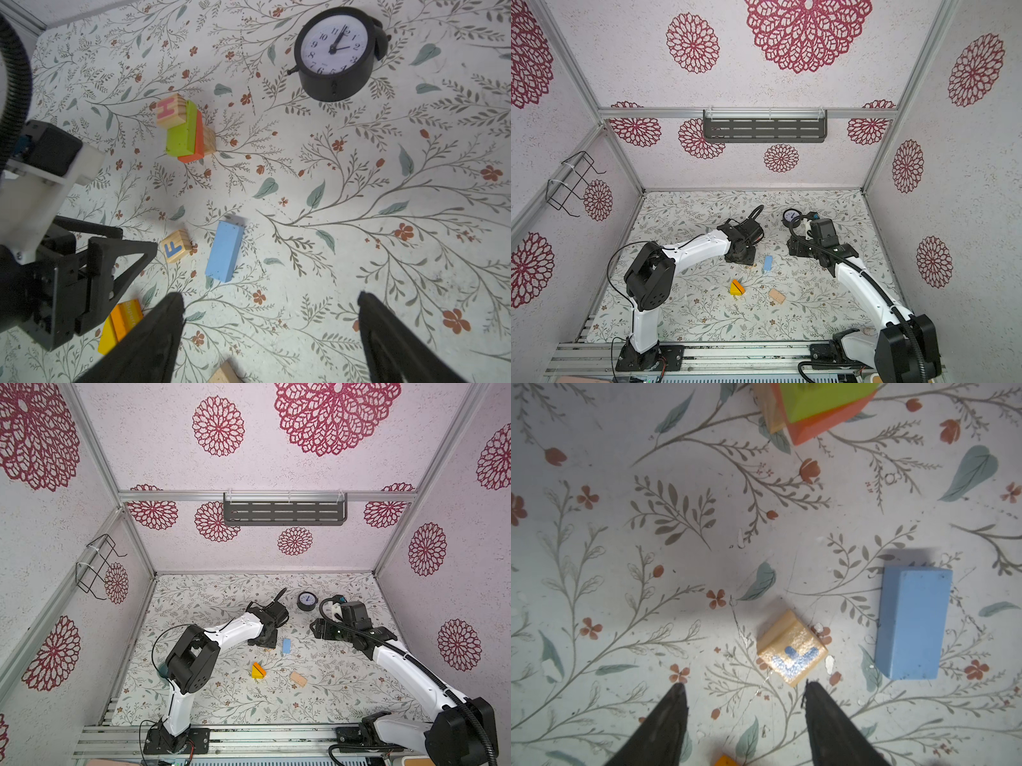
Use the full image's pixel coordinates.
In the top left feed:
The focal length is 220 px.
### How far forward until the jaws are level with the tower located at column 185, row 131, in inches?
7.5 in

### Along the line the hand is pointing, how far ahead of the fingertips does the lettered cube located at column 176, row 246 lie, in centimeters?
15.3 cm

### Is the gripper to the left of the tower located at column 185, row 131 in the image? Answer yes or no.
no

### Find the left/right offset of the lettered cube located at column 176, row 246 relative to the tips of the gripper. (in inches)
4.6 in to the left

